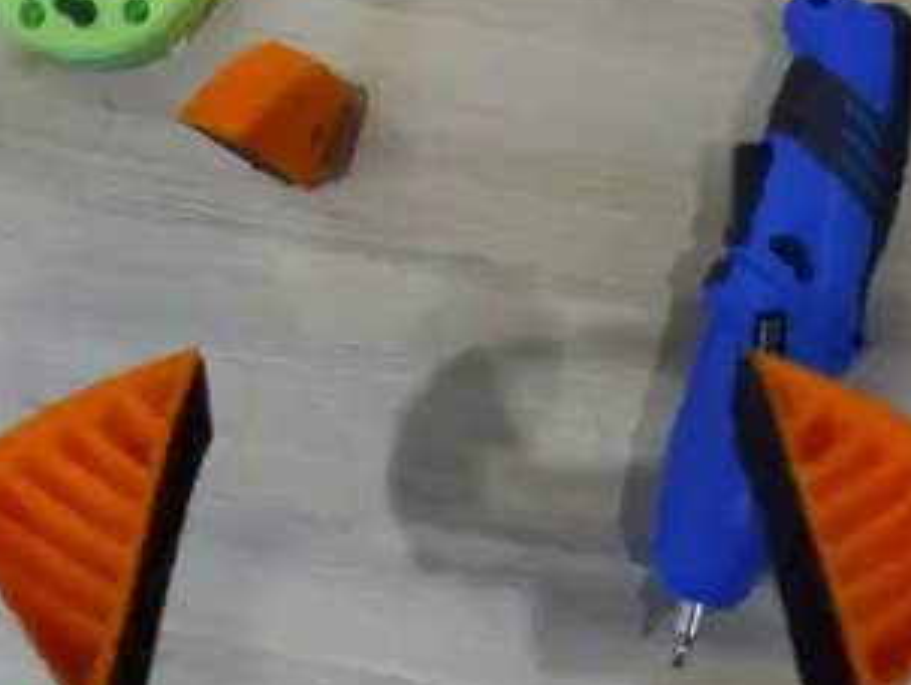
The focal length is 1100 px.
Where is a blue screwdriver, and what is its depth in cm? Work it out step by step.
Position in the image: (822, 173)
Opposite edges: (704, 314), (857, 351)
Size in the image = sqrt((857 - 704)**2 + (351 - 314)**2) = 157 px
Real size ~ 5.0 cm
Depth = focal length * real size / size in the image = 1100 * 5.0 / 157 = 35.0 cm
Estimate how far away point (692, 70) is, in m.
0.390
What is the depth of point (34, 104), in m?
0.410
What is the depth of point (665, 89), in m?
0.390
